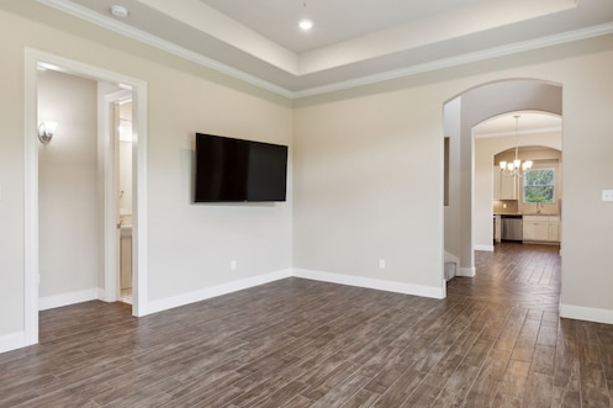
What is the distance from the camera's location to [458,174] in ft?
19.5

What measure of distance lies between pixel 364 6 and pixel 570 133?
8.20ft

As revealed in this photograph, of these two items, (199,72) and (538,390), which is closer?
(538,390)

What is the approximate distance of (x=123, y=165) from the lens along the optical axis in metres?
5.69

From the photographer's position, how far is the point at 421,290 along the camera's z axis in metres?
4.61

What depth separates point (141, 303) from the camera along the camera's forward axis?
397cm

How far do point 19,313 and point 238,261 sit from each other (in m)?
2.36

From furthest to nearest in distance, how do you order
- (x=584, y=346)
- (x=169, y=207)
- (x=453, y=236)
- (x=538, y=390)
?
(x=453, y=236)
(x=169, y=207)
(x=584, y=346)
(x=538, y=390)

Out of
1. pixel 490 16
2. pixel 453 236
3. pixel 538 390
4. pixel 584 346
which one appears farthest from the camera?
pixel 453 236

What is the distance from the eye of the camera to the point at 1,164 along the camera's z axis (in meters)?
3.06

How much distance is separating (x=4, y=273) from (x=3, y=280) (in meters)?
0.06

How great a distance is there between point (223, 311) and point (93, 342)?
124cm

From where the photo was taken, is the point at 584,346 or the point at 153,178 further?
the point at 153,178

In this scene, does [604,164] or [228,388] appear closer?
[228,388]

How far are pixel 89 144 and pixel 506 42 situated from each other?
5.04 m

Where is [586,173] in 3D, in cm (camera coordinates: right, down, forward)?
(284, -31, 353)

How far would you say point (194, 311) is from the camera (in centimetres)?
411

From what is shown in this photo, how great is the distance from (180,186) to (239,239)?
3.70 feet

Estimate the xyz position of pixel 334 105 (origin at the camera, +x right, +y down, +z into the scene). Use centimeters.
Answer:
(44, -147, 543)

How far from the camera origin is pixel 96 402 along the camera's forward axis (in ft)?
7.59

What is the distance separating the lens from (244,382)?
99.4 inches

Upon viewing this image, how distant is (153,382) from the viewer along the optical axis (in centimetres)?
255

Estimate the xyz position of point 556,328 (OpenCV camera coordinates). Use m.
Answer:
(2.42, 1.20, 3.37)
